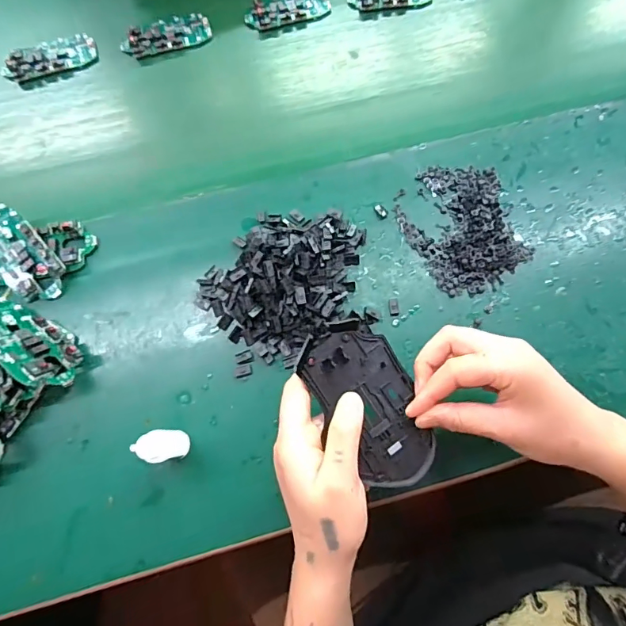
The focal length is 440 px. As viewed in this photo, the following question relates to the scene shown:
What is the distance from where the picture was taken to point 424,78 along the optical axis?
0.459 m

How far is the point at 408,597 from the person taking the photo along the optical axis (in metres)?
0.428

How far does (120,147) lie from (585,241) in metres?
0.467

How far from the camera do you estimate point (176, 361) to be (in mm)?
382

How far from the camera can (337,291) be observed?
14.93 inches

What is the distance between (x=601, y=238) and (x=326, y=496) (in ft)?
1.085

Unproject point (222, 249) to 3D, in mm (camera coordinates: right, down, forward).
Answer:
(-79, -59, 404)

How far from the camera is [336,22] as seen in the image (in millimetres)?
493

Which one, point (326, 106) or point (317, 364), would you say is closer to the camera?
point (317, 364)

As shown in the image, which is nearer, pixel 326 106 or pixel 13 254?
pixel 13 254

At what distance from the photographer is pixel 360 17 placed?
1.632ft

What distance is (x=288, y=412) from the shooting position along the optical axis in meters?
0.304

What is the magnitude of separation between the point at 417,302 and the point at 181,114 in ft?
1.031

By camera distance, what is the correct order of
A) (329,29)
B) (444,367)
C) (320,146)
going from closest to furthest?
1. (444,367)
2. (320,146)
3. (329,29)

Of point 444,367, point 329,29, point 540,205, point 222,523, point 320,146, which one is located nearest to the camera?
point 444,367

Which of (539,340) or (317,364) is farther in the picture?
(539,340)

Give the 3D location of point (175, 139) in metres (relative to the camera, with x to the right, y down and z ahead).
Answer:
(-0.138, -0.178, 0.455)

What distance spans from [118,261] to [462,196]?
32.2 centimetres

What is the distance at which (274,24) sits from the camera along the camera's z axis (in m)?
0.489

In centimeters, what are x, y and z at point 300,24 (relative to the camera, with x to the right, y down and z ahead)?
(-1.2, -33.6, 49.6)

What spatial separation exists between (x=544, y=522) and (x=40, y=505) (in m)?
0.449

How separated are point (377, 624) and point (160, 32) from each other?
25.48 inches

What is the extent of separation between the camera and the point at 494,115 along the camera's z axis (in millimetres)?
433
